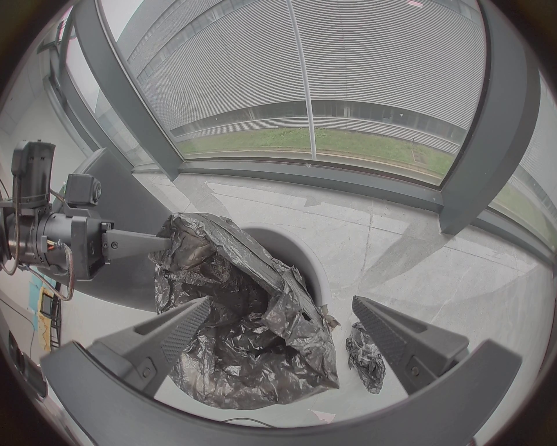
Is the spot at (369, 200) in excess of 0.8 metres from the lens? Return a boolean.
False

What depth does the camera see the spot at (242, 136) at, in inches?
Close to 23.4 inches.

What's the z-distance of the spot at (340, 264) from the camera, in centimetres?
Estimated at 39.3 centimetres.

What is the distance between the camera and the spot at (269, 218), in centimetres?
Maybe 53.1 centimetres.

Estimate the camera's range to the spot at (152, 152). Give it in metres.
0.706 metres.

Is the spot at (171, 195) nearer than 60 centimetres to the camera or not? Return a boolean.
False

